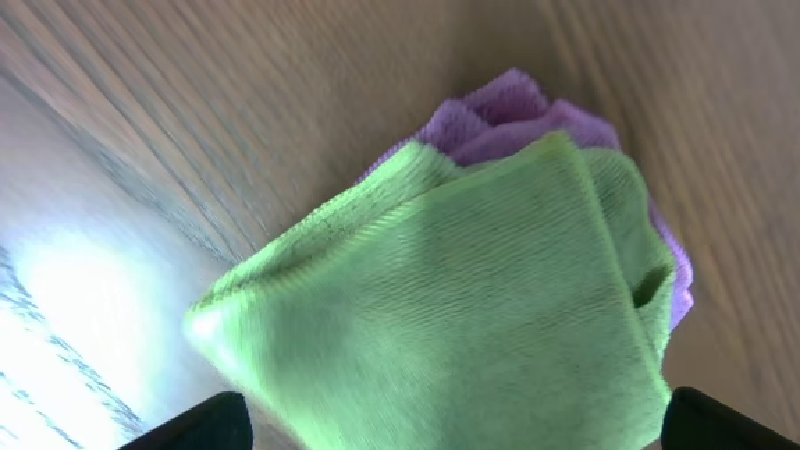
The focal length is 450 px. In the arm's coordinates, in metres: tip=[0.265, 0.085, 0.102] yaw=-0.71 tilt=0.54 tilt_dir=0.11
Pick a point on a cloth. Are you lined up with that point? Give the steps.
Cloth: pixel (434, 326)
Going straight down, the gripper lands at: (374, 336)
Gap right in the picture ≈ 0.021 m
Gap up in the picture ≈ 0.003 m
Picture right, in the arm's axes = (cos(yaw), sin(yaw)) = (cos(-0.71), sin(-0.71)) = (0.758, -0.652)
Picture up, in the arm's axes = (-sin(yaw), cos(yaw)) = (0.652, 0.758)
Move = gap right × picture right + gap up × picture up = 0.021 × (0.758, -0.652) + 0.003 × (0.652, 0.758) = (0.018, -0.011) m
Target = tip + move = (0.265, 0.085) + (0.018, -0.011) = (0.283, 0.074) m
Length of the move = √(0.018² + (-0.011)²) = 0.021 m
Lined up (within 0.02 m)? 0.021 ≥ 0.02, so no
